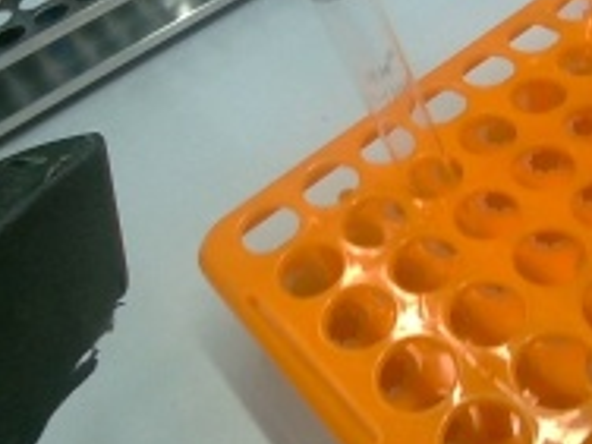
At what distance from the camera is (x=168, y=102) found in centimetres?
35.4

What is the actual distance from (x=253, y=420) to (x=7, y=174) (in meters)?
0.16

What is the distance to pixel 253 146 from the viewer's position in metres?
0.31

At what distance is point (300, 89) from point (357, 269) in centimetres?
16.4

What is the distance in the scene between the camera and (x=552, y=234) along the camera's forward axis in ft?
0.56

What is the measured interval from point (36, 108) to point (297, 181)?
20.7cm

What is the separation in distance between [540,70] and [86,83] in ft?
0.81

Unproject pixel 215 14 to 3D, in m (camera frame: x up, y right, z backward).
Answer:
(0.120, -0.045, -0.398)

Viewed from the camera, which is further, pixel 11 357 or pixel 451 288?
pixel 451 288

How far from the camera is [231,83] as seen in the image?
34.7 cm

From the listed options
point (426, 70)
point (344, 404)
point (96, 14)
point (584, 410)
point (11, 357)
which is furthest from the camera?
point (96, 14)

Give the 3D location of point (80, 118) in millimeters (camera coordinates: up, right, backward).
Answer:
(54, -108, -367)

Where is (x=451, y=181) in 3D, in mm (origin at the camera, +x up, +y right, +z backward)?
(12, 46, -195)

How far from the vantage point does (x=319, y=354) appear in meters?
0.17

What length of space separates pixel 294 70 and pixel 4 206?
27.5 centimetres

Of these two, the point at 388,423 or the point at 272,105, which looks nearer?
the point at 388,423

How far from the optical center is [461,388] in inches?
6.02

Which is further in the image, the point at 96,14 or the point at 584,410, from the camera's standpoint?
the point at 96,14

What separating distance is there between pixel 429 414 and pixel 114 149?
0.766 feet

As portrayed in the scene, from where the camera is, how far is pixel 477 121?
20.7 cm

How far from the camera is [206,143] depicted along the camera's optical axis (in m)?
0.32

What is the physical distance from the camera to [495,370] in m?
0.15

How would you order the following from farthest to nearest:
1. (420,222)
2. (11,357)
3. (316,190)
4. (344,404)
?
(316,190) > (420,222) > (344,404) > (11,357)
